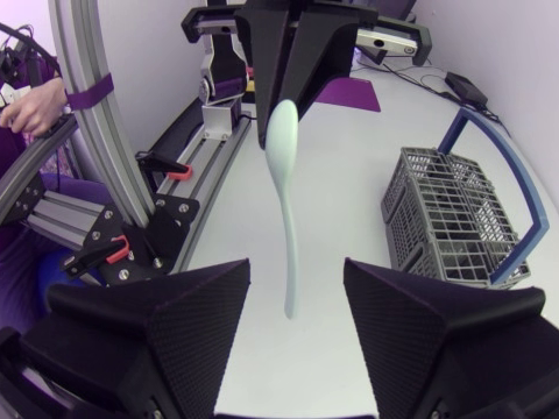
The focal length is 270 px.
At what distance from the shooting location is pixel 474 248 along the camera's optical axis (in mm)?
235

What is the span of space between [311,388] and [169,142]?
194.9 cm

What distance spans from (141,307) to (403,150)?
377mm

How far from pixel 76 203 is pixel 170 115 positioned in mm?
1817

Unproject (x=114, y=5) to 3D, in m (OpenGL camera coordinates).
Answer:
(-0.975, 1.126, -0.936)

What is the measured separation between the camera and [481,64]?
2.678ft

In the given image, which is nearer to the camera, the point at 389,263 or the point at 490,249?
the point at 490,249

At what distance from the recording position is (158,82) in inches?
64.58

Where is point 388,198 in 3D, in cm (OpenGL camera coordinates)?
(17.1, 1.6, -39.2)

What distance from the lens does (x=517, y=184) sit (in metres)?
0.493

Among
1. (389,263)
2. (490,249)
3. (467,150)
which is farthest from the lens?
(467,150)

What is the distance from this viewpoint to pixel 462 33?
36.28 inches

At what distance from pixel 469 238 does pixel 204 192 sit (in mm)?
364

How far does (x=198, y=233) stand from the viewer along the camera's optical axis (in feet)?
1.229

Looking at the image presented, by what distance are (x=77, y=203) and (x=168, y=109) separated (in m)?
1.780

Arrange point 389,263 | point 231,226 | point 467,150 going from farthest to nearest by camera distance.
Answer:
point 467,150 > point 231,226 > point 389,263

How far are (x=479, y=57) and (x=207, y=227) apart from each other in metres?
1.345

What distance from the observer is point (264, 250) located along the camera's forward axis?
1.215ft

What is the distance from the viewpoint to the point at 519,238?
0.381m

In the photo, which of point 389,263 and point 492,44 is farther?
point 492,44

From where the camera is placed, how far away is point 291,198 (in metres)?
0.438

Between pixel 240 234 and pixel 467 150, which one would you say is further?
pixel 467 150

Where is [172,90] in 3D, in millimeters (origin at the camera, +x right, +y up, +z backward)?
(-865, 932, -1836)
